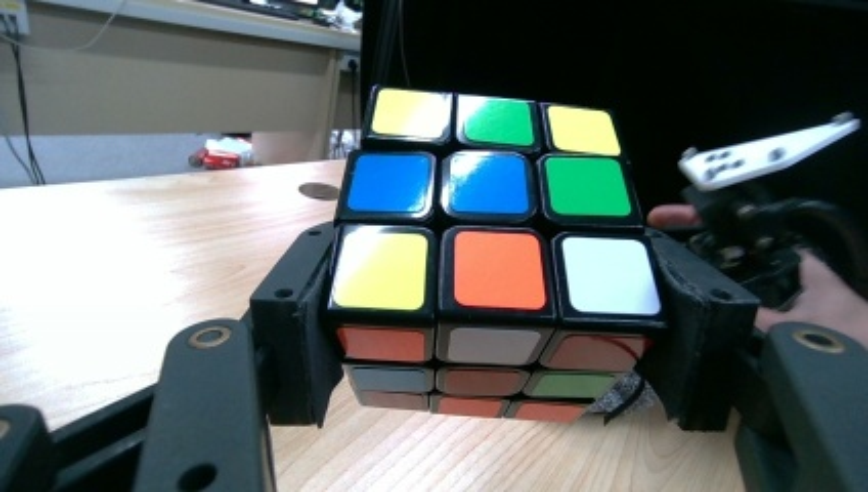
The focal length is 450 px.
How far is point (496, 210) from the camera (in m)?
0.09
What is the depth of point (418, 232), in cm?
8.8
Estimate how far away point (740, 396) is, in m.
0.07
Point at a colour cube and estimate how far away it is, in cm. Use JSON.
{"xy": [496, 316], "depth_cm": 7.8}
